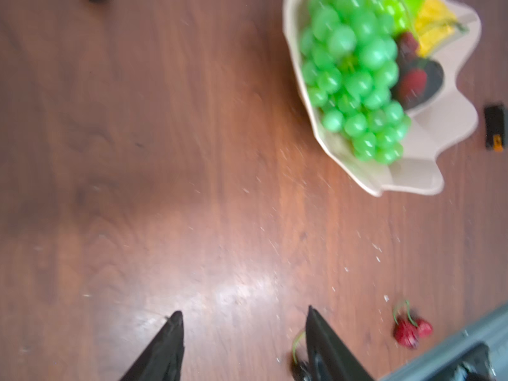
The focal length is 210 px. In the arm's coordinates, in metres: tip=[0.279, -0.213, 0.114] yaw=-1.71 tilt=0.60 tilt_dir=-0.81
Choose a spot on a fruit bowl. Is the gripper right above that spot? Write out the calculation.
Fruit bowl: pixel (445, 119)
Where the gripper would land: (198, 259)
Error right in the image ≈ 0.271 m
Error up in the image ≈ 0.133 m
Image right, in the arm's axes = (cos(yaw), sin(yaw)) = (cos(-1.71), sin(-1.71)) = (-0.139, -0.990)
Image up, in the arm's axes = (-sin(yaw), cos(yaw)) = (0.990, -0.139)
Move = error right × image right + error up × image up = 0.271 × (-0.139, -0.990) + 0.133 × (0.990, -0.139) = (0.094, -0.287) m
Target = tip + move = (0.279, -0.213) + (0.094, -0.287) = (0.373, -0.500) m
Distance to move = √(0.094² + (-0.287)²) = 0.302 m
Lined up (within 0.02 m)? 0.302 ≥ 0.02, so no
